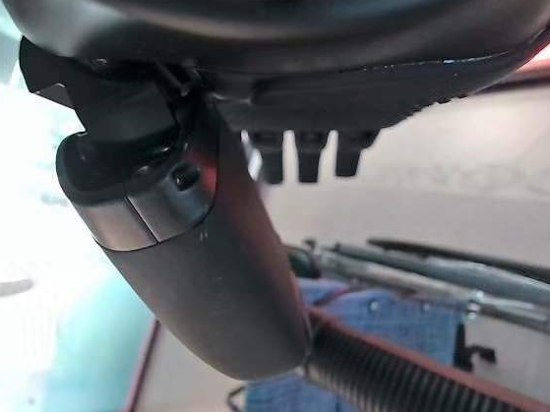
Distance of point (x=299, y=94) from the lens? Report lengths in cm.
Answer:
6.8
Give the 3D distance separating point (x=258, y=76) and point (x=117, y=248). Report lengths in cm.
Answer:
5.0
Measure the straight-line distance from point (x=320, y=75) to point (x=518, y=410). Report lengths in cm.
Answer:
13.7
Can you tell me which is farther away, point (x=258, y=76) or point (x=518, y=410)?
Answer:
point (x=518, y=410)
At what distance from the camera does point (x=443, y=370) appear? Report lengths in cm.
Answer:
12.3
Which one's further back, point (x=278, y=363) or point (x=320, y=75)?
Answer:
point (x=278, y=363)
